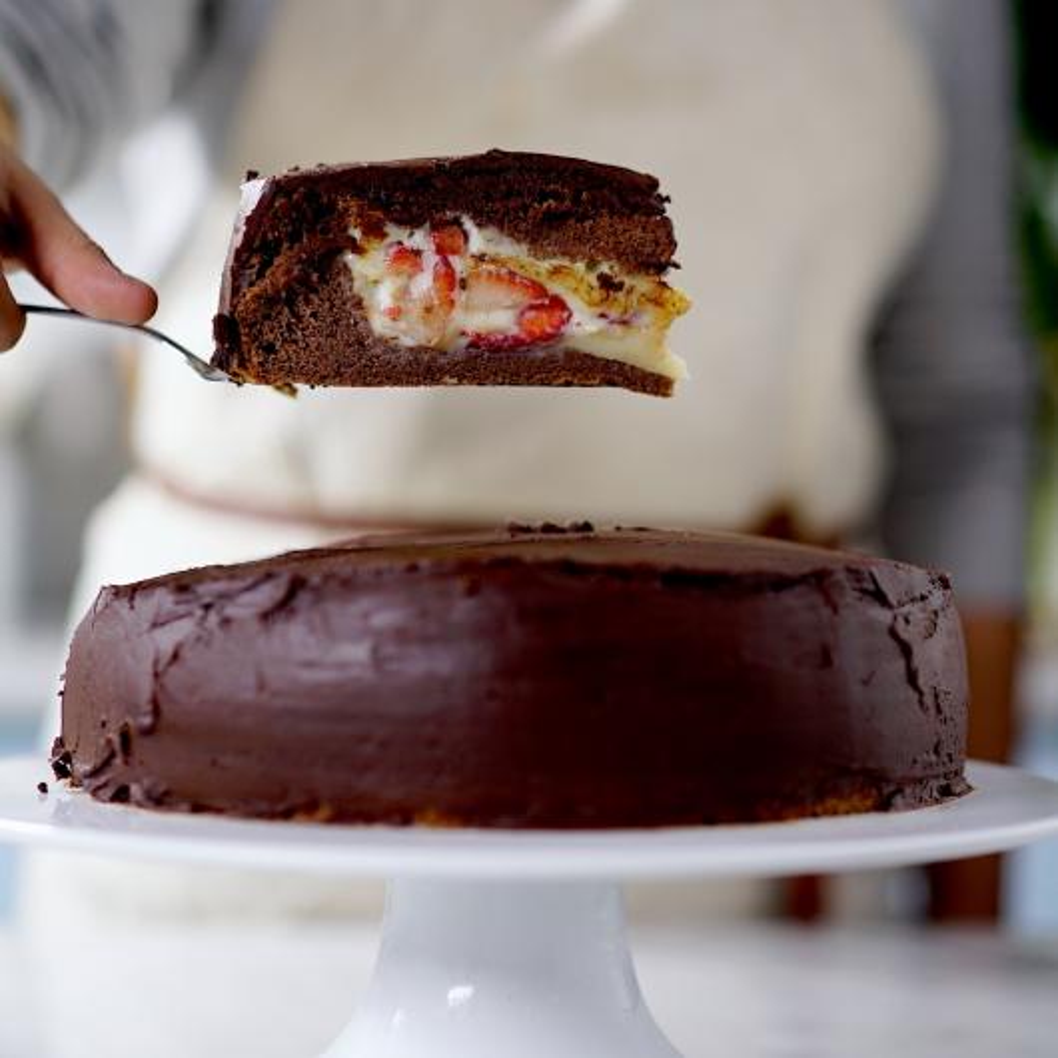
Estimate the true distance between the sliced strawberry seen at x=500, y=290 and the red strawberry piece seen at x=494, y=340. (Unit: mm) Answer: 13
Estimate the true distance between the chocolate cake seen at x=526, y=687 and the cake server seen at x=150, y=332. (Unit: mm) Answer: 145
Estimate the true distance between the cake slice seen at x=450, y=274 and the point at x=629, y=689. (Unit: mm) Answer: 149
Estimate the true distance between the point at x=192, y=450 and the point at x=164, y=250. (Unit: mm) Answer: 71
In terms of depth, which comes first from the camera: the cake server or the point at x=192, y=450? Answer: cake server
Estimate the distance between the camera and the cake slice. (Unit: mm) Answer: 775
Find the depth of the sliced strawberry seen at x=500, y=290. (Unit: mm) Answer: 783
